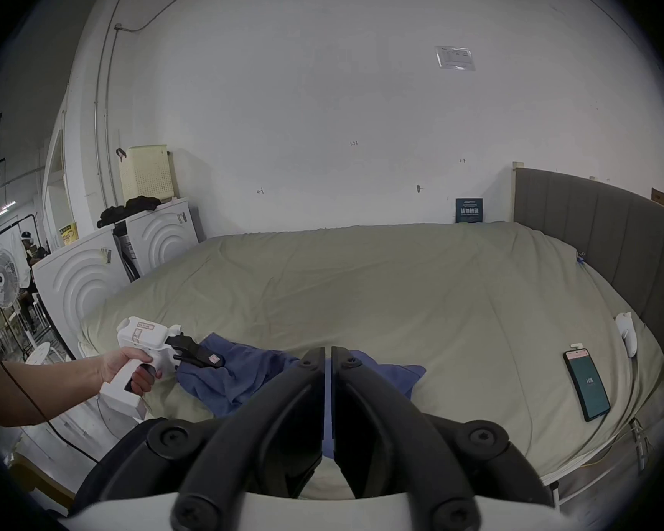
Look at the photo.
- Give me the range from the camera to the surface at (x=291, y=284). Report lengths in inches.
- Close to 25.7 inches.
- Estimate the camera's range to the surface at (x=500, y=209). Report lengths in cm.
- The camera is 102.2 centimeters from the surface at (x=500, y=209).
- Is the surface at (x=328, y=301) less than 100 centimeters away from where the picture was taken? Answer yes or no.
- Yes.
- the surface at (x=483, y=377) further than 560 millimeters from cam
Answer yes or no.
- No.
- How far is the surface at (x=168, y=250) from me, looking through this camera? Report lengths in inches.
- 46.7 inches.
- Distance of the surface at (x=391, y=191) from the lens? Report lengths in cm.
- The surface at (x=391, y=191) sits about 115.5 centimeters away.
